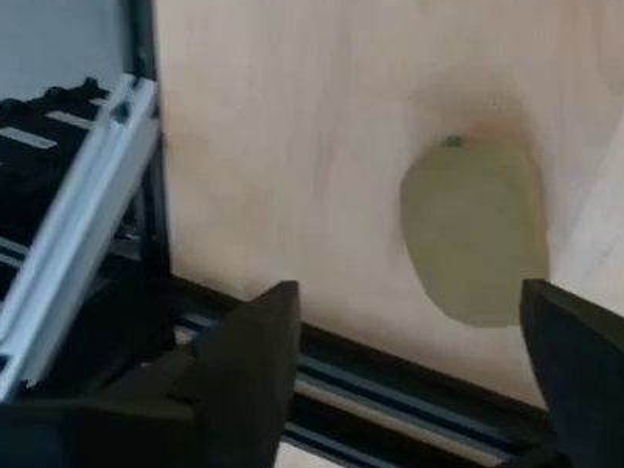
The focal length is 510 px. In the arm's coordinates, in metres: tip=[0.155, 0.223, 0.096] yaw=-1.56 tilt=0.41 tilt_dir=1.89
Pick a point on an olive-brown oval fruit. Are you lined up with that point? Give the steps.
Olive-brown oval fruit: pixel (473, 227)
Where the gripper would land: (468, 189)
Offset right in the image ~ 0.004 m
Offset up in the image ~ -0.011 m
Image right, in the arm's axes = (cos(yaw), sin(yaw)) = (cos(-1.56), sin(-1.56)) = (0.011, -1.000)
Image up, in the arm's axes = (-sin(yaw), cos(yaw)) = (1.000, 0.011)
Move = offset right * image right + offset up * image up = 0.004 * (0.011, -1.000) + (-0.011) * (1.000, 0.011) = (-0.011, -0.004) m
New position = tip + move = (0.155, 0.223) + (-0.011, -0.004) = (0.144, 0.219) m
Length of the move = sqrt((-0.011)**2 + (-0.004)**2) = 0.012 m
Lined up (within 0.02 m)? 0.012 < 0.02, so yes
